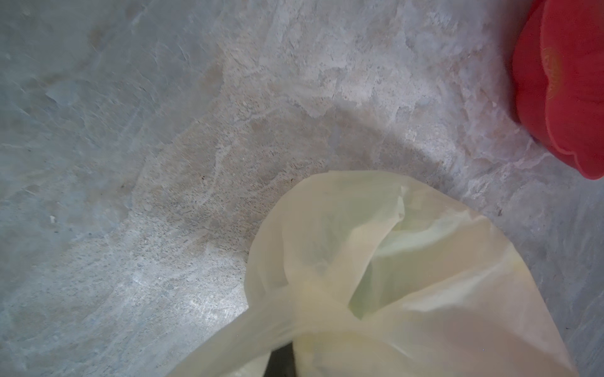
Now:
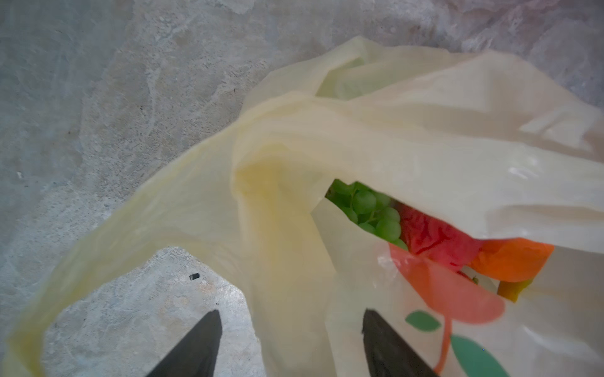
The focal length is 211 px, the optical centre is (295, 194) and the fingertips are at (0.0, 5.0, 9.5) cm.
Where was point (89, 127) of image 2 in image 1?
[145, 185]
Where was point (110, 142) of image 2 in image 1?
[162, 204]
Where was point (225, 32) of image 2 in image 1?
[296, 129]
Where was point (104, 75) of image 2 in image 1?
[176, 140]
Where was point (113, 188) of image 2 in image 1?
[152, 249]
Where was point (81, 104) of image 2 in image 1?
[144, 161]
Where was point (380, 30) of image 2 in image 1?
[415, 157]
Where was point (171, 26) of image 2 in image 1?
[252, 112]
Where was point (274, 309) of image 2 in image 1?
out of view
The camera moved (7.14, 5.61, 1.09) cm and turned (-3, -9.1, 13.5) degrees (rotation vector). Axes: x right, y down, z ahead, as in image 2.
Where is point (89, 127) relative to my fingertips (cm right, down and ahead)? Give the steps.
In image 1: (145, 185)
Lens distortion: small
With the camera's turn undone = (145, 185) rotated by (3, 9.1, -13.5) degrees = (191, 204)
Parallax in x = 191 - 89 = 102 px
Pixels from centre = 191 - 295 = -104 px
Depth = (focal length * move right - pixels from centre * move ahead) / parallax = (211 * 7.14 - (-104) * 1.09) / 102 = (1506.54 - (-113.36)) / 102 = 1619.9 / 102 = 15.9 cm
Right of the camera ~ -15.5 cm
Down from the camera ~ -4.8 cm
Offset = (right, down, depth) - fingertips = (-15.5, -4.8, 15.9) - (0.0, 5.0, 9.5) = (-15.5, -9.8, 6.4) cm
Between the fingers? no
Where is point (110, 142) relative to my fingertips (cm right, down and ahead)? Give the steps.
In image 1: (162, 204)
Lens distortion: small
With the camera's turn undone = (162, 204) rotated by (3, 9.1, -13.5) degrees = (209, 217)
Parallax in x = 209 - 110 = 99 px
Pixels from centre = 209 - 295 = -86 px
Depth = (focal length * move right - pixels from centre * move ahead) / parallax = (211 * 7.14 - (-86) * 1.09) / 99 = (1506.54 - (-93.74)) / 99 = 1600.28 / 99 = 16.2 cm
Right of the camera ~ -14.1 cm
Down from the camera ~ -3.8 cm
Offset = (right, down, depth) - fingertips = (-14.1, -3.8, 16.2) - (0.0, 5.0, 9.5) = (-14.1, -8.8, 6.7) cm
Between the fingers? no
